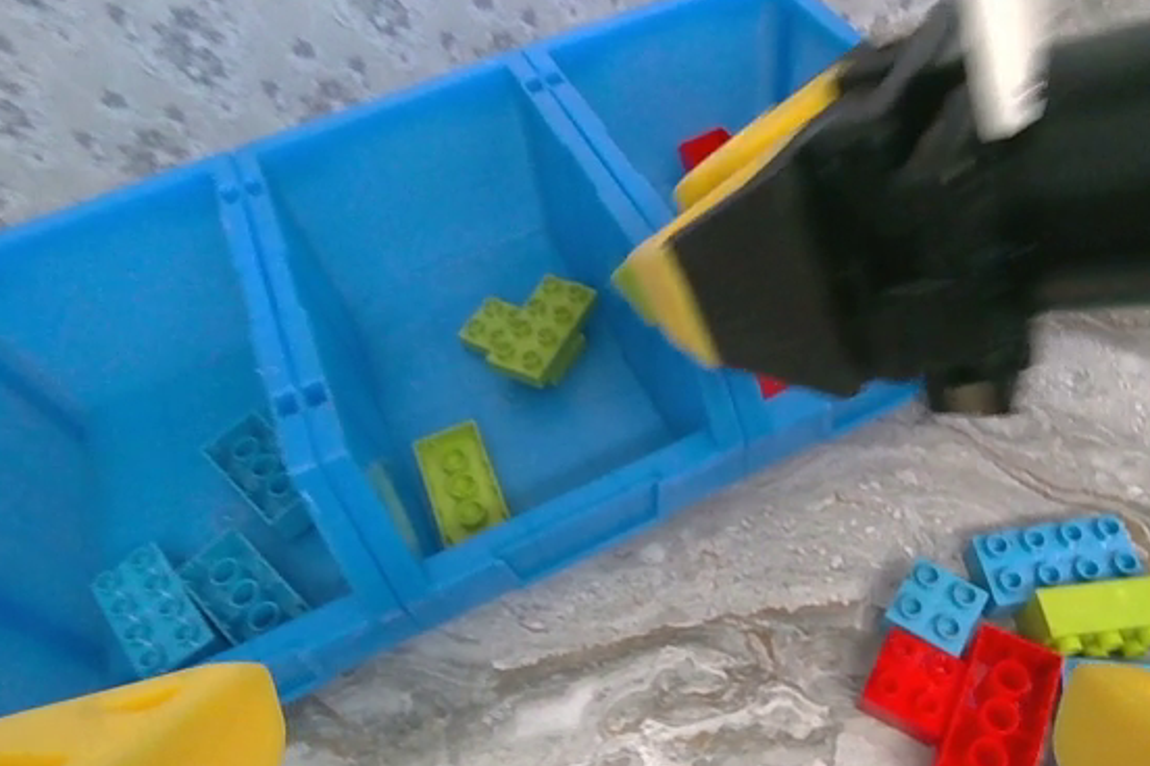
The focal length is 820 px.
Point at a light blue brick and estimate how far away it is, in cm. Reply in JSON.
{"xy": [1090, 548], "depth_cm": 34.2}
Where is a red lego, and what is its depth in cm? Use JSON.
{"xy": [988, 756], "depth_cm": 29.8}
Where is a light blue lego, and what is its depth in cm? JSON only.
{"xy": [938, 604], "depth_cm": 33.4}
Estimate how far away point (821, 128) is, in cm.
16.3
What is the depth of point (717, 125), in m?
0.504
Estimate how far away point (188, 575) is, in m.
0.368
